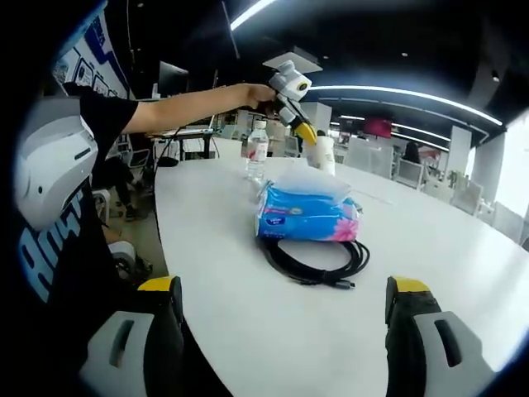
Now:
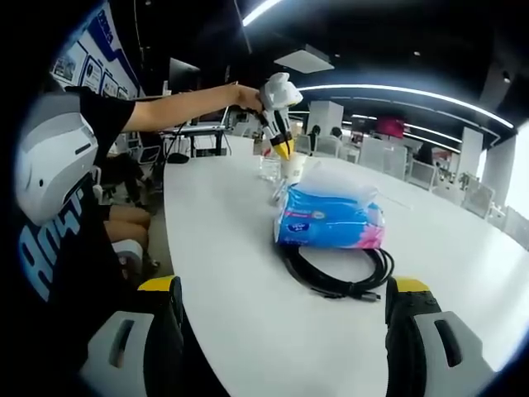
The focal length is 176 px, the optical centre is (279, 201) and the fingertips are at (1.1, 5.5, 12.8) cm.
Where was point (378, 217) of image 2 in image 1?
[352, 211]
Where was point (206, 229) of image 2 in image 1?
[195, 227]
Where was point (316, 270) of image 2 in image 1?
[293, 259]
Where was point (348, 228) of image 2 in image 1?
[322, 222]
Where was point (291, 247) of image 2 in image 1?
[271, 240]
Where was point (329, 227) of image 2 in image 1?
[304, 221]
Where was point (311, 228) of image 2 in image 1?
[287, 222]
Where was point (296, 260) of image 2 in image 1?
[275, 252]
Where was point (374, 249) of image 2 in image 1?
[350, 241]
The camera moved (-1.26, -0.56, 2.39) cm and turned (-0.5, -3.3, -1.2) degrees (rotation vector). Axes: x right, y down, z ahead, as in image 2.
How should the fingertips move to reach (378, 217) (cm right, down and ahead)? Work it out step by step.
In image 1: (352, 211)
Lens distortion: too large to triangulate
Depth by eye ≈ 20.7 cm
Right of the camera ≈ 13.1 cm
Down from the camera ≈ 2.0 cm
From the fingertips = (right, down, depth) − fingertips = (13.1, 2.0, 20.7) − (1.1, 5.5, 12.8) = (12.0, -3.5, 7.9) cm
Between the fingers? no
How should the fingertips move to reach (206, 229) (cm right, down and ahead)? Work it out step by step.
In image 1: (195, 227)
Lens distortion: small
Corrected for the turn = (195, 227) rotated by (0.5, 3.3, 1.2) degrees = (207, 223)
Parallax in y = 223 − 229 = -6 px, too small to triangulate
Depth by eye ≈ 23.2 cm
Right of the camera ≈ -10.4 cm
Down from the camera ≈ 4.0 cm
From the fingertips = (right, down, depth) − fingertips = (-10.4, 4.0, 23.2) − (1.1, 5.5, 12.8) = (-11.5, -1.5, 10.4) cm
Between the fingers? no
